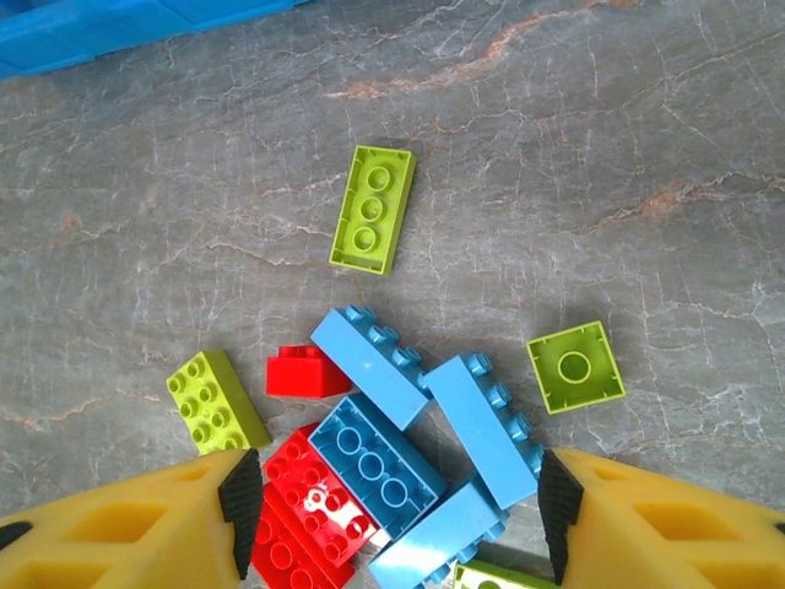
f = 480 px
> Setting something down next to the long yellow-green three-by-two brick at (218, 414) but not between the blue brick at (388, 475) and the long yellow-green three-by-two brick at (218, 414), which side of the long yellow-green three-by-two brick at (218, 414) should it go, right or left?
Left
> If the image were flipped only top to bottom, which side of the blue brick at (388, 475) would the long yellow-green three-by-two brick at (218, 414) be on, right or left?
Left
